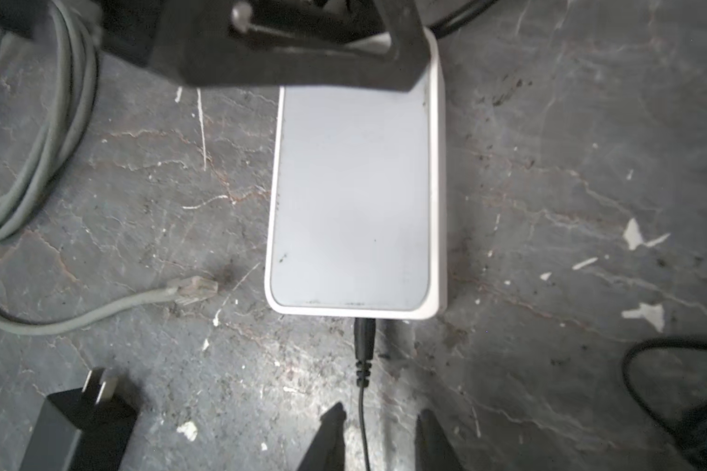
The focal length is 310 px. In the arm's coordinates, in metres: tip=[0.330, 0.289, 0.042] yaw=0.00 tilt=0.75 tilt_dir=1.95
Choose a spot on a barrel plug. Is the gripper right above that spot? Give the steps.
Barrel plug: pixel (364, 336)
Where the gripper would land: (403, 399)
Offset right in the image ~ -0.011 m
Offset up in the image ~ 0.023 m
Image right, in the arm's axes = (cos(yaw), sin(yaw)) = (cos(0.00), sin(0.00)) = (1.000, 0.000)
Image up, in the arm's axes = (-sin(yaw), cos(yaw)) = (0.000, 1.000)
Move = offset right * image right + offset up * image up = -0.011 * (1.000, 0.000) + 0.023 * (0.000, 1.000) = (-0.011, 0.023) m
New position = tip + move = (0.330, 0.289) + (-0.011, 0.023) = (0.319, 0.312) m
Distance to move = sqrt((-0.011)**2 + 0.023**2) = 0.025 m
Lined up (within 0.02 m)? 0.025 >= 0.02, so no
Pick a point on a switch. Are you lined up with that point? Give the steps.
Switch: pixel (353, 196)
Where the gripper would land: (403, 399)
Offset right in the image ~ -0.012 m
Offset up in the image ~ 0.071 m
Image right, in the arm's axes = (cos(yaw), sin(yaw)) = (cos(0.00), sin(0.00)) = (1.000, 0.000)
Image up, in the arm's axes = (-sin(yaw), cos(yaw)) = (0.000, 1.000)
Move = offset right * image right + offset up * image up = -0.012 * (1.000, 0.000) + 0.071 * (0.000, 1.000) = (-0.012, 0.071) m
New position = tip + move = (0.330, 0.289) + (-0.012, 0.071) = (0.318, 0.360) m
Distance to move = sqrt((-0.012)**2 + 0.071**2) = 0.072 m
Lined up (within 0.02 m)? 0.072 >= 0.02, so no
